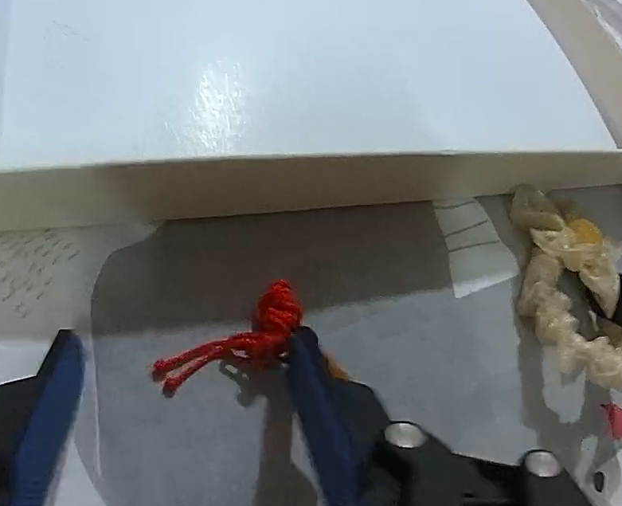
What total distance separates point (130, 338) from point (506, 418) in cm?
12.2

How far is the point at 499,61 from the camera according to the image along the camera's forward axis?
22.8cm

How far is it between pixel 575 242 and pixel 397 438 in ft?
0.40

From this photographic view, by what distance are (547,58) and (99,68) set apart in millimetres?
243

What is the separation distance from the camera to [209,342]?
12.7 cm

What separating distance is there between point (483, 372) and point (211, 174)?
0.11 metres

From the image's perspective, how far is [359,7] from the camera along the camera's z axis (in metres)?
0.21

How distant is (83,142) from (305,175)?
6.9 centimetres

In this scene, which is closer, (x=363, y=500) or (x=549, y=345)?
(x=363, y=500)

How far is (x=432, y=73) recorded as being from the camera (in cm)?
20.3

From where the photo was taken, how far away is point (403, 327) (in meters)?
0.15

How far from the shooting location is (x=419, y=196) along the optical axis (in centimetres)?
16.6

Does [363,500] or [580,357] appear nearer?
[363,500]

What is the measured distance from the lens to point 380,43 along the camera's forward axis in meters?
0.20

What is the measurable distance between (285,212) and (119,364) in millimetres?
67

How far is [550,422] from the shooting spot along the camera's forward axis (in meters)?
0.16

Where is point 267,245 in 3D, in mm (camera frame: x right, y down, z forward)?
(-13, -2, 145)

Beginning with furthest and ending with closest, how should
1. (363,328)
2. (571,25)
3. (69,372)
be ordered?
1. (571,25)
2. (363,328)
3. (69,372)

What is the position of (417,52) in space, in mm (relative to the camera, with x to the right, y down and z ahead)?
(52, -87, 206)

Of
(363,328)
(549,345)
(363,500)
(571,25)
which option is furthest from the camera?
(571,25)

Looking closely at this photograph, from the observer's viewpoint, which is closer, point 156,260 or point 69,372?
point 69,372

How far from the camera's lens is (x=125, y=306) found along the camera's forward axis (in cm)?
12.3

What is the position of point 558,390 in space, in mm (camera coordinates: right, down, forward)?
(95, 51, 162)
